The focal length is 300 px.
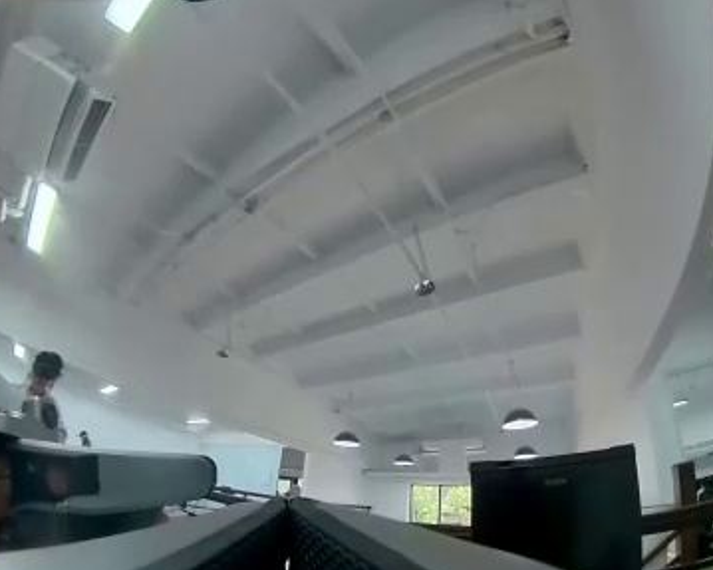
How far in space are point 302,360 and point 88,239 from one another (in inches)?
172.28

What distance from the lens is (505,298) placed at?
427.9cm

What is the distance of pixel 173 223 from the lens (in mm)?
2943

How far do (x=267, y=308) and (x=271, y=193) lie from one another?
2.360 metres

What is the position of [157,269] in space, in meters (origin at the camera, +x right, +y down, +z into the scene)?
(-2.466, -0.288, 3.279)

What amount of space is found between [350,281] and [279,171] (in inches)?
79.17

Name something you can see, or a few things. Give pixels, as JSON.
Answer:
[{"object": "door", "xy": [555, 519]}]

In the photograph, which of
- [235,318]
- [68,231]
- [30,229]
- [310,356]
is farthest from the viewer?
[310,356]

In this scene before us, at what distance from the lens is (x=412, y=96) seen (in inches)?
80.58

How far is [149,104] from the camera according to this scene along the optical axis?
6.678ft

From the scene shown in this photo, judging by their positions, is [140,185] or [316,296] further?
[316,296]

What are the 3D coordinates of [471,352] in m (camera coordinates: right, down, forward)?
(2.058, 1.128, 5.193)

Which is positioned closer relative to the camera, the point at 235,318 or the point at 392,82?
the point at 392,82

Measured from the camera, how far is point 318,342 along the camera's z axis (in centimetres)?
529.3

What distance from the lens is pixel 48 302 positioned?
3126 millimetres

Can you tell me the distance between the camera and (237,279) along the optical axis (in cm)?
398.1

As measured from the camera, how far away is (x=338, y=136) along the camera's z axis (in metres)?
2.325

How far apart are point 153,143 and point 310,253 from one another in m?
2.049
